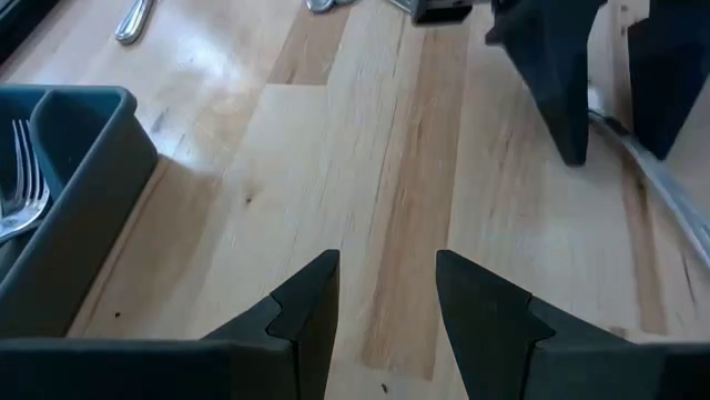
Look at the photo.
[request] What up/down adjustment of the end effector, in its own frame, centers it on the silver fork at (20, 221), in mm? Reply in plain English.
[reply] For the arm to point straight at the silver fork at (20, 221), its up/down shift in the gripper frame is 31 mm down.
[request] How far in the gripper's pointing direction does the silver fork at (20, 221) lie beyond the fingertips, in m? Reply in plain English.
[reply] Ignoring sideways offset, the silver fork at (20, 221) is ahead of the fingertips along the tool axis by 0.106 m.
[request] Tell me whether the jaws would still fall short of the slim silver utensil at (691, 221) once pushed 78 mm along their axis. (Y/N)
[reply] N
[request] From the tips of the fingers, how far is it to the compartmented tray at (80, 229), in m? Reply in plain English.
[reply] The Euclidean distance from the gripper fingertips to the compartmented tray at (80, 229) is 0.165 m.
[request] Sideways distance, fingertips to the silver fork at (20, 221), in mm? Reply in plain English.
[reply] Seen from the wrist camera, the silver fork at (20, 221) is offset from the fingertips by 219 mm to the left.
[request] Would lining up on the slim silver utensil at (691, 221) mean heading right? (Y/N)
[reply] Y
